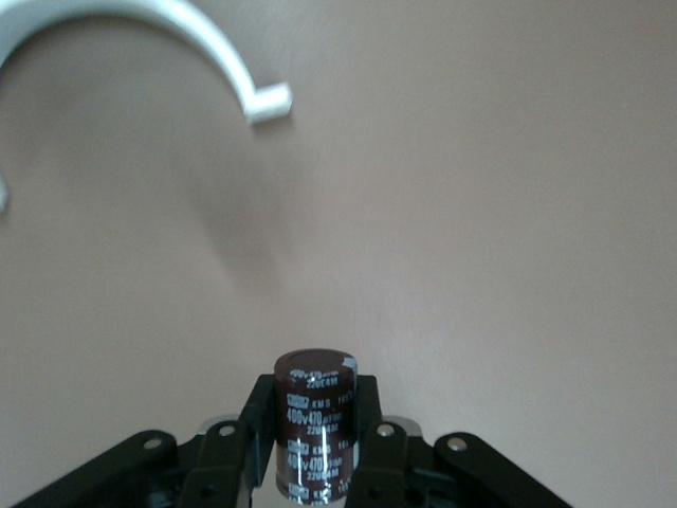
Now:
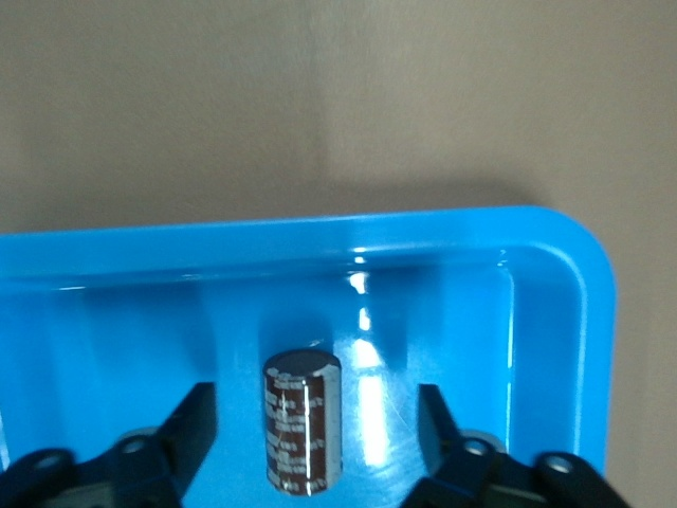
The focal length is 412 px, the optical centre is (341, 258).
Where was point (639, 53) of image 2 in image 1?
[504, 410]
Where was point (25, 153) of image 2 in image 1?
out of view
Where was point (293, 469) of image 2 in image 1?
moved
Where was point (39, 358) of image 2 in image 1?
out of view
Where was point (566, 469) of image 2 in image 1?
on the gripper
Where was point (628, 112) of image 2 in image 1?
[508, 437]
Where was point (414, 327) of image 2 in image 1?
out of view
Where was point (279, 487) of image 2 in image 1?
moved
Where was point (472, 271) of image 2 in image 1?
out of view
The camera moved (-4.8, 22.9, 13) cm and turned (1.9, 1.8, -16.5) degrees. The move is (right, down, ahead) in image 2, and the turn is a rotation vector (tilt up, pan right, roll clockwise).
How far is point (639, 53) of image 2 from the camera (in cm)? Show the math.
In image 1: (504, 410)
Lens distortion: small
Corrected for the turn = (504, 410) rotated by (-1.9, -1.8, 16.5) degrees = (440, 463)
Parallax in y = 463 - 53 = 410 px
Pixels from centre = 463 - 258 = 205 px
Depth = (focal length * move down - pixels from centre * move ahead) / parallax = (412 * 22.9 - 205 * 13) / 410 = (9434.8 - 2665) / 410 = 6769.8 / 410 = 16.5 cm
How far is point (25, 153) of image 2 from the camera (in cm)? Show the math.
In image 1: out of view, so can't triangulate
Depth by eye: about 14.9 cm
